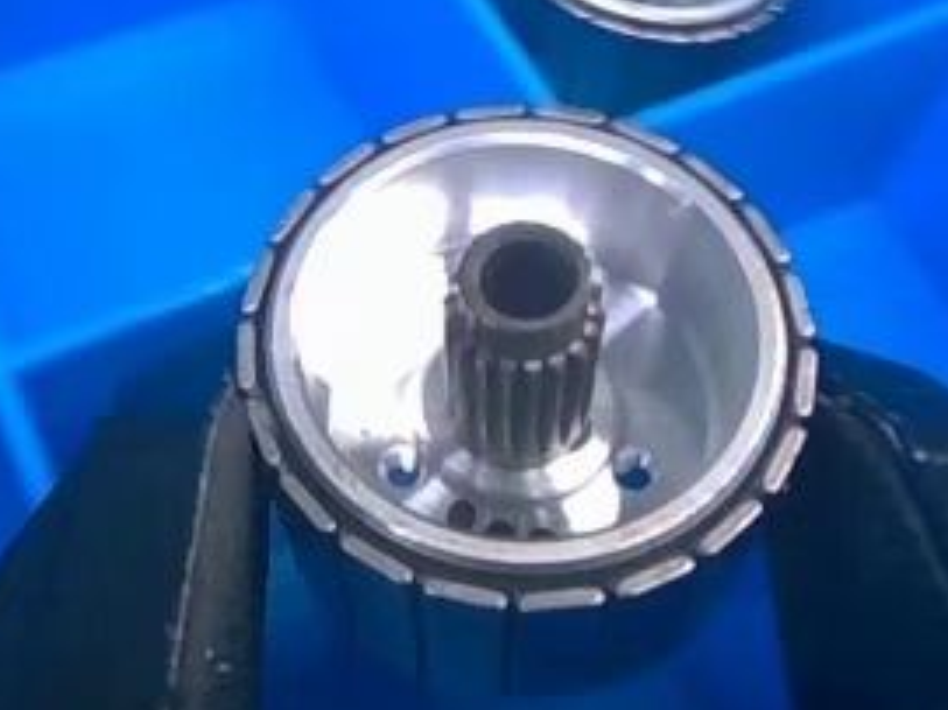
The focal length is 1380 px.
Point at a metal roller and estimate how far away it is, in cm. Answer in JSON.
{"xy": [526, 368], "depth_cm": 7.7}
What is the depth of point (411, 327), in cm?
8.7
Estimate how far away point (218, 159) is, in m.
0.151
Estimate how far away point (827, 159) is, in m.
0.140
